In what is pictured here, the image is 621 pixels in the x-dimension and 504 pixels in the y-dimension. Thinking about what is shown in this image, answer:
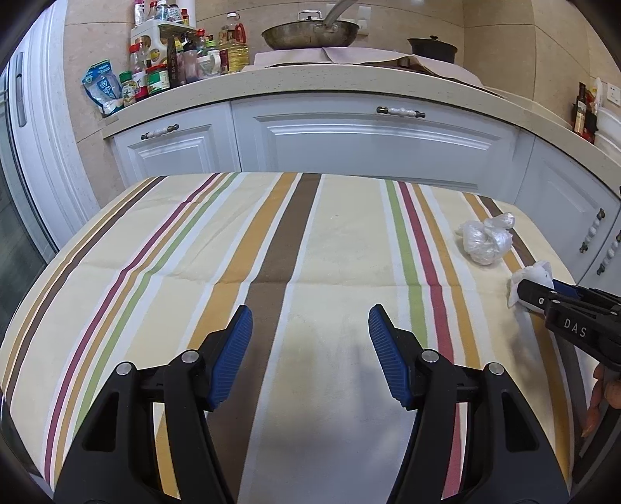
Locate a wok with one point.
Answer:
(310, 33)

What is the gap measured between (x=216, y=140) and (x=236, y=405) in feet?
1.833

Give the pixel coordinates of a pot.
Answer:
[433, 46]

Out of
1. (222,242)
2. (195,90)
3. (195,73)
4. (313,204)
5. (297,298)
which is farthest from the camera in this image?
(195,73)

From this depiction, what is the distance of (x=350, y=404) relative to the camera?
12.0cm

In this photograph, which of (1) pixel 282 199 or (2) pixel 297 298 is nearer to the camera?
(2) pixel 297 298

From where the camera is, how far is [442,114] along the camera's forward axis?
0.451 m

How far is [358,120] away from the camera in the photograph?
48.5cm

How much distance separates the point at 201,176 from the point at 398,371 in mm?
420

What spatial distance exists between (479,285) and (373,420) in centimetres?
15.3

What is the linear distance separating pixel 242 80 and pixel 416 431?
57.5cm

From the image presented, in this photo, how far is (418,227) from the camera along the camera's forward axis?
24.7cm

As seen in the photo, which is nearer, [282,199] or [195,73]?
[282,199]

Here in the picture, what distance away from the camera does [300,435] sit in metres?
0.106

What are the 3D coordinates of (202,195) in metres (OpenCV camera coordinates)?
(-0.161, -0.082, 0.322)

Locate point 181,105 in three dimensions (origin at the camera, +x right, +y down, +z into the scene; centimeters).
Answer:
(-30.7, -34.2, 42.7)

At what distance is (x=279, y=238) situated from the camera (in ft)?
0.783

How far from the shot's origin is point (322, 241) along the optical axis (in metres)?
0.233

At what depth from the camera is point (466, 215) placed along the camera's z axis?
26.8cm
